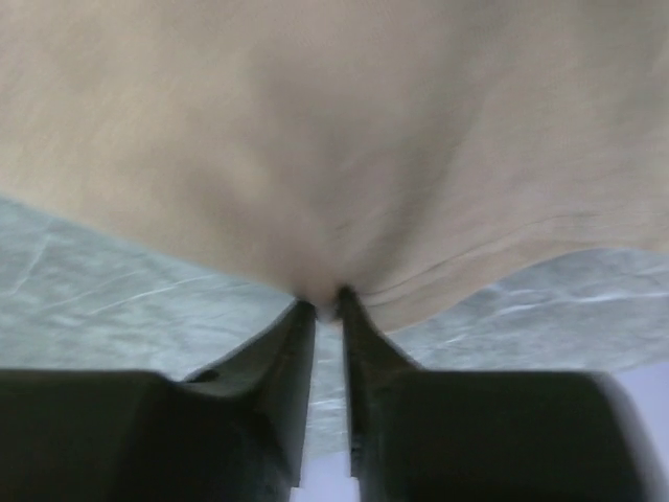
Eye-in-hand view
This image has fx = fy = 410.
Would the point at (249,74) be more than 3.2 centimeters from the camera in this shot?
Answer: Yes.
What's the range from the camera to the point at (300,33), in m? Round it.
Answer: ~0.07 meters.
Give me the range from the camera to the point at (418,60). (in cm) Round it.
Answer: ~8 centimeters.
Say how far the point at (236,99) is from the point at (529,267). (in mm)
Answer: ~122 millimeters.
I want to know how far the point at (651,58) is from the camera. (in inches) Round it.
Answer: ~4 inches.
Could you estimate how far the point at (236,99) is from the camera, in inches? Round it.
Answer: ~3 inches.
